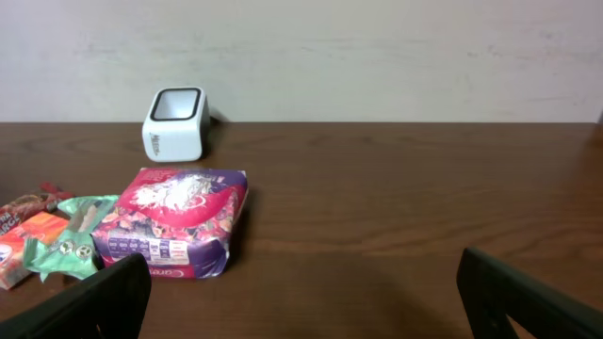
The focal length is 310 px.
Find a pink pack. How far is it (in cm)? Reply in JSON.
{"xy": [168, 221], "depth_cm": 27.7}
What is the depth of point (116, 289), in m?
0.077
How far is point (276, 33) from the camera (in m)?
0.530
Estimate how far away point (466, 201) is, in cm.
38.1
